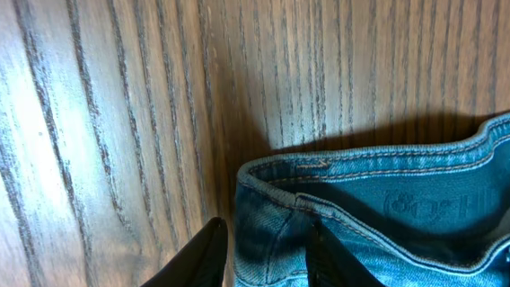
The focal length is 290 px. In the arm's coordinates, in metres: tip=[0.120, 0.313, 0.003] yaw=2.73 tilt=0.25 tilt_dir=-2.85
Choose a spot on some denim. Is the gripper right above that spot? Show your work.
Denim: pixel (412, 228)
Spot straight below the gripper: (266, 233)
Offset right in the image ≈ 0.057 m
Offset up in the image ≈ -0.008 m
Image right, in the arm's axes = (cos(yaw), sin(yaw)) = (cos(2.73), sin(2.73)) = (-0.916, 0.400)
Image up, in the arm's axes = (-sin(yaw), cos(yaw)) = (-0.400, -0.916)
Move = offset right · image right + offset up · image up = 0.057 · (-0.916, 0.400) + (-0.008) · (-0.400, -0.916) = (-0.049, 0.030) m
Target = tip + move = (0.120, 0.313) + (-0.049, 0.030) = (0.071, 0.343) m
Distance to move = √((-0.049)² + 0.030²) = 0.057 m
Lined up (within 0.02 m)? 0.057 ≥ 0.02, so no
